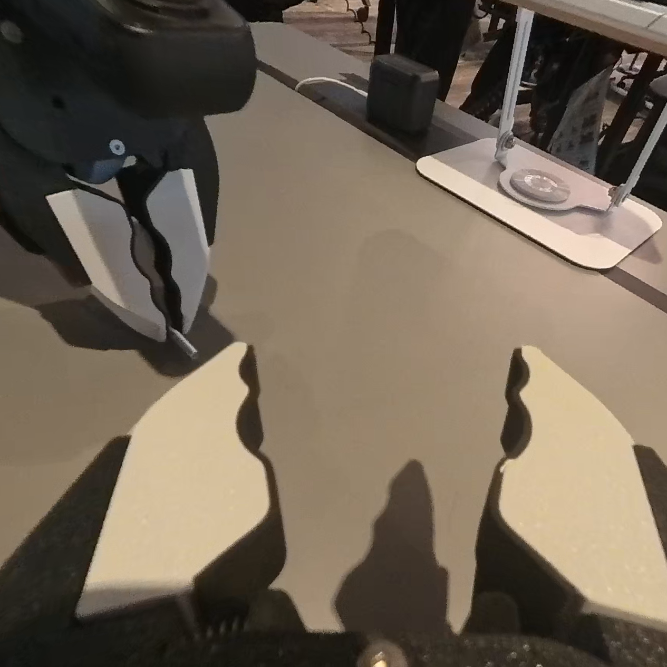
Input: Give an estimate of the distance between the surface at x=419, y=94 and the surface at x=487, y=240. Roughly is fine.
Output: 221 mm
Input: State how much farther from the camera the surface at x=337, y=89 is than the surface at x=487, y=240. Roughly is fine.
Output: 236 mm
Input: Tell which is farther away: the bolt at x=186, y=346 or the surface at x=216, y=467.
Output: the bolt at x=186, y=346
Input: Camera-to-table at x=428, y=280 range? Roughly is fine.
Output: 324 mm
